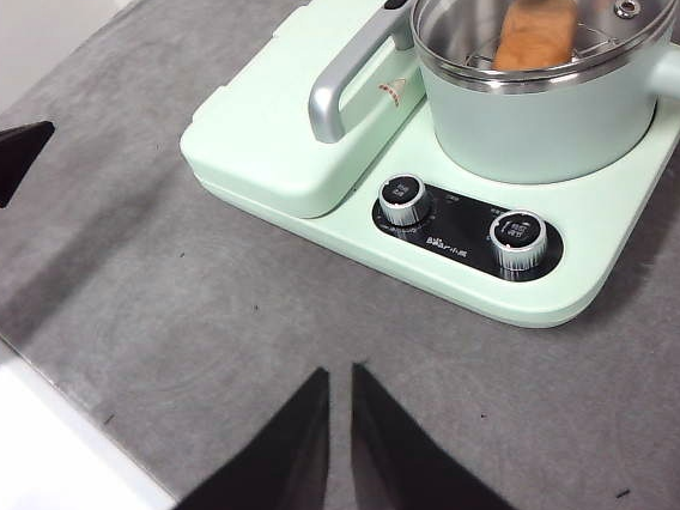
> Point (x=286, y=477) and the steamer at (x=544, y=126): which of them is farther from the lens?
steamer at (x=544, y=126)
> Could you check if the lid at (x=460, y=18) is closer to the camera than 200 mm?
No.
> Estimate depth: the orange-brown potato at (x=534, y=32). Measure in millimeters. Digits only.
336
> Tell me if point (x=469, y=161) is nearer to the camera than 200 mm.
No.
